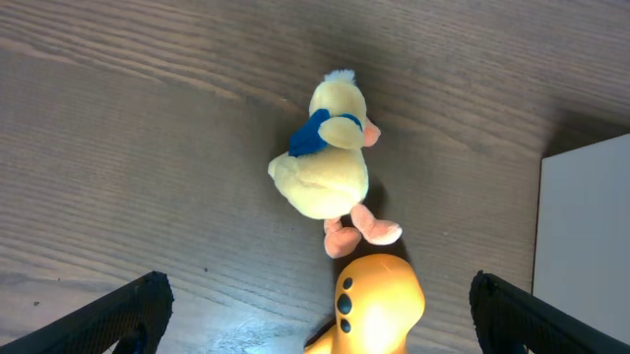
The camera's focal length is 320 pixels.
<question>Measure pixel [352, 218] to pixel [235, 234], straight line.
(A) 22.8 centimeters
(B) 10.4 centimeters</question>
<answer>(B) 10.4 centimeters</answer>
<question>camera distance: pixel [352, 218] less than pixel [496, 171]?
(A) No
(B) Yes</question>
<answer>(B) Yes</answer>
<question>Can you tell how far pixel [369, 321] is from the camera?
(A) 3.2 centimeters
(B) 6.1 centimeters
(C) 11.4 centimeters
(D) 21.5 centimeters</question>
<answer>(D) 21.5 centimeters</answer>
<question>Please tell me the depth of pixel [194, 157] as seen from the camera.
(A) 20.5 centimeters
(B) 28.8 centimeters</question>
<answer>(B) 28.8 centimeters</answer>
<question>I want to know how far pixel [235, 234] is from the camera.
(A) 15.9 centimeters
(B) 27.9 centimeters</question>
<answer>(B) 27.9 centimeters</answer>
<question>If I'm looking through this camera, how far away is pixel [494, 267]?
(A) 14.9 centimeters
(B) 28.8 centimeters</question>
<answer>(B) 28.8 centimeters</answer>
